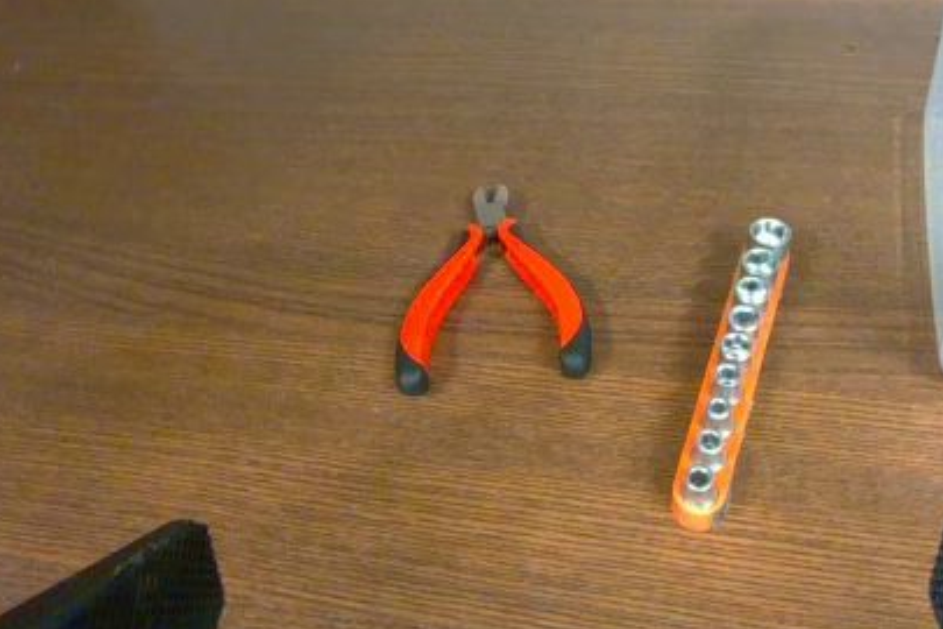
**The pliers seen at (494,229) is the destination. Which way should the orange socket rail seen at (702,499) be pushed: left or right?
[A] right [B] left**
B

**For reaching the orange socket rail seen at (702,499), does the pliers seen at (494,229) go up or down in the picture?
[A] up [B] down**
B

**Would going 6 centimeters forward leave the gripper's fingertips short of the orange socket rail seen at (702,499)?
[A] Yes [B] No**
A

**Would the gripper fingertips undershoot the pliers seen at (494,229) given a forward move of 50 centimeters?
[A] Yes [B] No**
B

